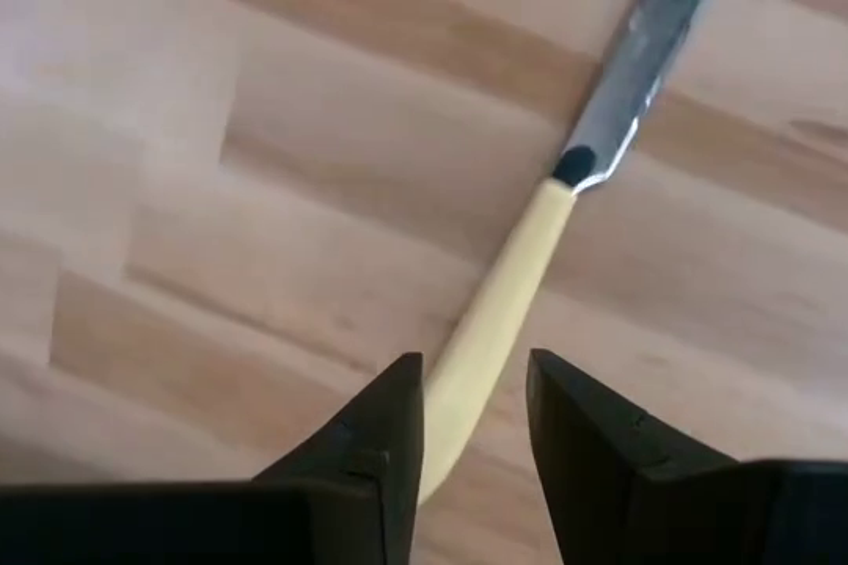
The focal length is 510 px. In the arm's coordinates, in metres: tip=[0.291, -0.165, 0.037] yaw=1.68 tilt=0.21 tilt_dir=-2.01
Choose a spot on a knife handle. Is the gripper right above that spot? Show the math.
Knife handle: at (465, 374)
Where the gripper would land: (486, 303)
Gap right in the image ≈ -0.005 m
Gap up in the image ≈ -0.022 m
Image right, in the arm's axes = (cos(yaw), sin(yaw)) = (cos(1.68), sin(1.68)) = (-0.109, 0.994)
Image up, in the arm's axes = (-sin(yaw), cos(yaw)) = (-0.994, -0.109)
Move = gap right × image right + gap up × image up = -0.005 × (-0.109, 0.994) + (-0.022) × (-0.994, -0.109) = (0.022, -0.003) m
Goal = tip + move = (0.291, -0.165) + (0.022, -0.003) = (0.313, -0.168) m
Distance to move = √(0.022² + (-0.003)²) = 0.022 m
Lined up (within 0.02 m)? 0.022 ≥ 0.02, so no
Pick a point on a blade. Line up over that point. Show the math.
Blade: at (628, 76)
Where the gripper would land: (486, 303)
Gap right in the image ≈ 0.036 m
Gap up in the image ≈ 0.065 m
Image right, in the arm's axes = (cos(yaw), sin(yaw)) = (cos(1.68), sin(1.68)) = (-0.109, 0.994)
Image up, in the arm's axes = (-sin(yaw), cos(yaw)) = (-0.994, -0.109)
Move = gap right × image right + gap up × image up = 0.036 × (-0.109, 0.994) + 0.065 × (-0.994, -0.109) = (-0.069, 0.029) m
Goal = tip + move = (0.291, -0.165) + (-0.069, 0.029) = (0.222, -0.136) m
Distance to move = √((-0.069)² + 0.029²) = 0.075 m
Already lined up (within 0.02 m)? 0.075 ≥ 0.02, so no
